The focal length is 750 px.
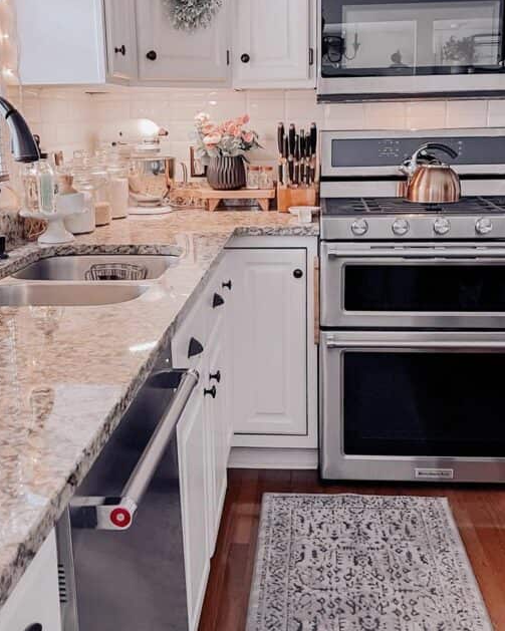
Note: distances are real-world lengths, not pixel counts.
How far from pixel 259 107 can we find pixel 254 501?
164 centimetres

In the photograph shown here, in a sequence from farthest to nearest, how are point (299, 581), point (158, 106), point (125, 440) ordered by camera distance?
1. point (158, 106)
2. point (299, 581)
3. point (125, 440)

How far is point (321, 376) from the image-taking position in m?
2.76

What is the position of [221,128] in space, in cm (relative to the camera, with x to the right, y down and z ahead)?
(-13, -76, 298)

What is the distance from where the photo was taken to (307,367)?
2.80 metres

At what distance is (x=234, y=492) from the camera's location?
277 cm

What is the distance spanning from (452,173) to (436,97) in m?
0.31

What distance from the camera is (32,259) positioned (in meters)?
2.13

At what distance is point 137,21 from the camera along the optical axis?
2693mm

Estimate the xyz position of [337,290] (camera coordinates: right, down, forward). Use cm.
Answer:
(30, -9, 264)

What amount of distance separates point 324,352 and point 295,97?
118cm

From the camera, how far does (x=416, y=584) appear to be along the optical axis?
218 cm

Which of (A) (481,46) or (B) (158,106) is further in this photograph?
(B) (158,106)

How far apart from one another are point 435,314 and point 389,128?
93 cm

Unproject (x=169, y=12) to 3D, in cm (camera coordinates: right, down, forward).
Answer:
(-31, -113, 271)

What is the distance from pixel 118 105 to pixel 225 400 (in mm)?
1488

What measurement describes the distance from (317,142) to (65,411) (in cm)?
233

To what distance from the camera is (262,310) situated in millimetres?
2760

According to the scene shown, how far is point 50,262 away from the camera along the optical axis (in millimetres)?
2211

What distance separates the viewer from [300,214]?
2799 mm

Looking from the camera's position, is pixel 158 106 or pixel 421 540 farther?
pixel 158 106

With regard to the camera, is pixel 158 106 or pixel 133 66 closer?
pixel 133 66

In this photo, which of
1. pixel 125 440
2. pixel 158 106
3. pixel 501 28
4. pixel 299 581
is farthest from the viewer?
pixel 158 106
